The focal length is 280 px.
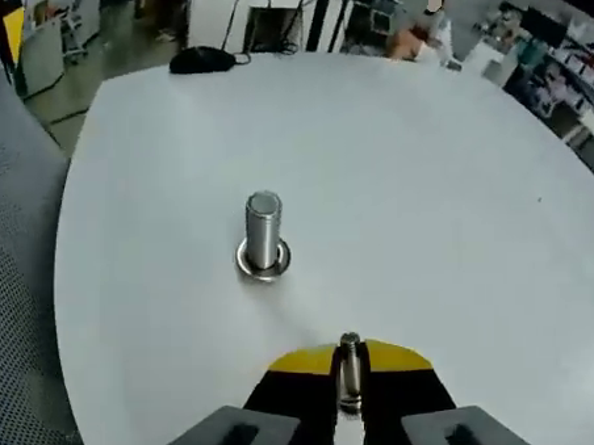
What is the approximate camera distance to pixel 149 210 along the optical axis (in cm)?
21.3

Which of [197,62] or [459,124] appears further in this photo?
[459,124]

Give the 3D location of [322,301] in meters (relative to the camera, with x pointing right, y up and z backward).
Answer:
(0.017, -0.054, -0.186)

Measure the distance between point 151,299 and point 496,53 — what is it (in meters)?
4.078

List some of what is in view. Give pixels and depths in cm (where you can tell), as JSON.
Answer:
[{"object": "washer", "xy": [348, 373]}, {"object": "stud", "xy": [262, 238], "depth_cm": 15.5}]

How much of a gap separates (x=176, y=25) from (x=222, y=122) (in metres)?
3.518

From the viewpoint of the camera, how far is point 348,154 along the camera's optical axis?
0.963ft

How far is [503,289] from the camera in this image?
0.205 m

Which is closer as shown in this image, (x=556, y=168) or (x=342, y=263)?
(x=342, y=263)

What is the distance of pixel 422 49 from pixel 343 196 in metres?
2.186

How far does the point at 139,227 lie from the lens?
7.94 inches

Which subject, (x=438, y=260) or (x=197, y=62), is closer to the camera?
(x=438, y=260)

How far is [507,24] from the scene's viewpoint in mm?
2406

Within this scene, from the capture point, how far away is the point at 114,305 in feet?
0.525

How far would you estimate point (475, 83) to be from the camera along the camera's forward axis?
654 mm

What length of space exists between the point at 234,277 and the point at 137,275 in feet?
0.246

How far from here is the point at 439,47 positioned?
1.677 metres

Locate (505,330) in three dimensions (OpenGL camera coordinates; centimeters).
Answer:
(17.7, -9.6, -17.9)
